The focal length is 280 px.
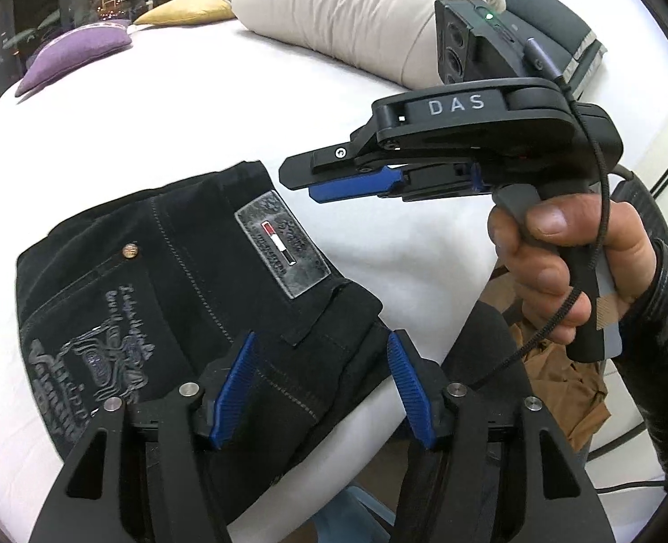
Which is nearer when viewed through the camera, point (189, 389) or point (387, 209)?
point (189, 389)

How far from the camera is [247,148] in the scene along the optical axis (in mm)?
287

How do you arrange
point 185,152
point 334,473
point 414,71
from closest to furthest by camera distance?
point 334,473
point 185,152
point 414,71

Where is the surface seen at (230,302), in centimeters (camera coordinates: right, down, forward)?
(-6.6, 2.0, 16.8)

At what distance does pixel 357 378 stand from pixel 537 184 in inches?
6.19

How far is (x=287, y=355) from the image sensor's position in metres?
0.163

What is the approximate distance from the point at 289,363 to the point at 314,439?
5.2cm

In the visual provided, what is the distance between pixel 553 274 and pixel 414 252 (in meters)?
0.167

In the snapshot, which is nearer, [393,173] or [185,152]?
[393,173]

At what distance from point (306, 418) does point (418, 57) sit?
23.53 inches

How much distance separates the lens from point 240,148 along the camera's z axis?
0.932 feet

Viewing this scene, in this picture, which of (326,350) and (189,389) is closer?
(189,389)

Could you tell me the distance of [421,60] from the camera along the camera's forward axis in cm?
40.8

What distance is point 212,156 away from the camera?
266mm

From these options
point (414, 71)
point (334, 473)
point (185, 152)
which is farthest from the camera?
point (414, 71)

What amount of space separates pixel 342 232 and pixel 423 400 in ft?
0.646

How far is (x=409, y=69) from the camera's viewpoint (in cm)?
43.9

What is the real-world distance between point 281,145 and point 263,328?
9.16 inches

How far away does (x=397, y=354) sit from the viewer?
0.105 metres

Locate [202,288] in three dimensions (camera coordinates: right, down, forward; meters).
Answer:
(-0.084, 0.011, 0.164)

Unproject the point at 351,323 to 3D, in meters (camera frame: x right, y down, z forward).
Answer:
(0.012, 0.035, 0.183)

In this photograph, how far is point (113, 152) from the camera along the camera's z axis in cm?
23.8

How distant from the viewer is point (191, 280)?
163 millimetres
